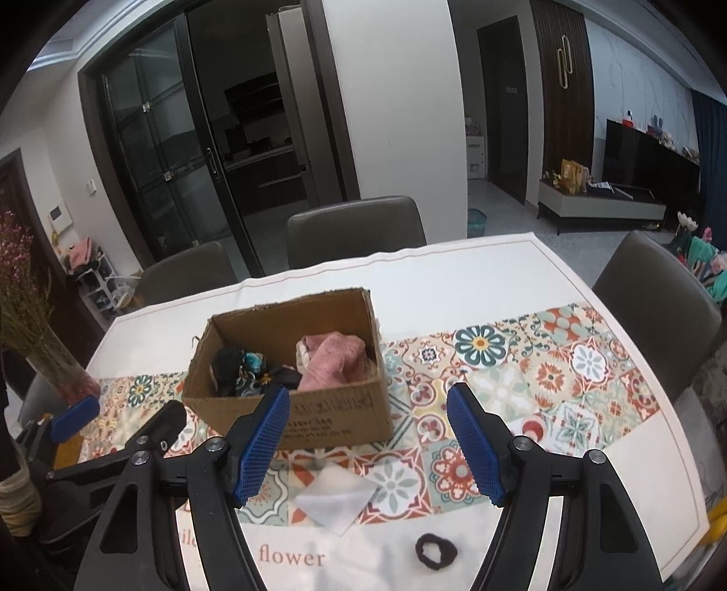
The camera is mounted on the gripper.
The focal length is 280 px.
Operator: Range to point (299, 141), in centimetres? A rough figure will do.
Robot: 138 centimetres
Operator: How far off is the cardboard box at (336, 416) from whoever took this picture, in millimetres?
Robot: 285 millimetres
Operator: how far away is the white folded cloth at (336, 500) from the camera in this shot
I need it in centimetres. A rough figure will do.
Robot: 29 centimetres
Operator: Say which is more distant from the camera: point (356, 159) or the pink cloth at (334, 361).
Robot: point (356, 159)
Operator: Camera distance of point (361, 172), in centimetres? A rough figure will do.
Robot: 131 centimetres
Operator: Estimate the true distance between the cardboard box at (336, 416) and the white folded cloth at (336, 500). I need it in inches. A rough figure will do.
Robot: 5 inches
